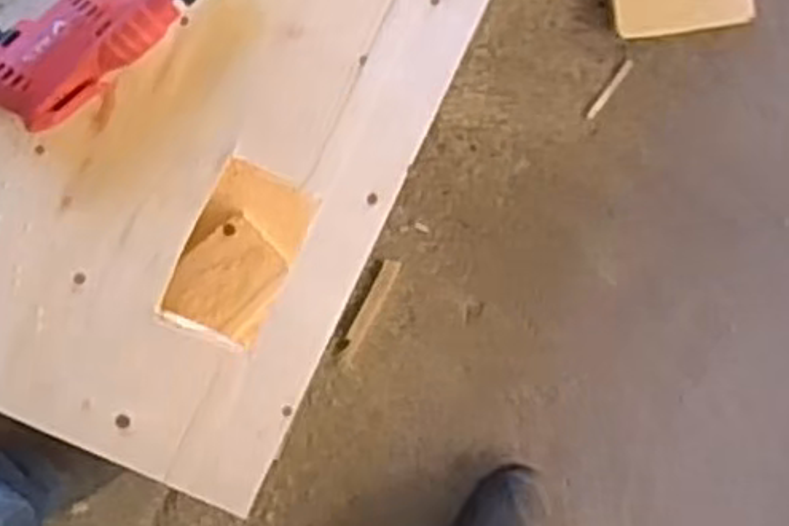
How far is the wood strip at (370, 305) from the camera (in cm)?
116.3
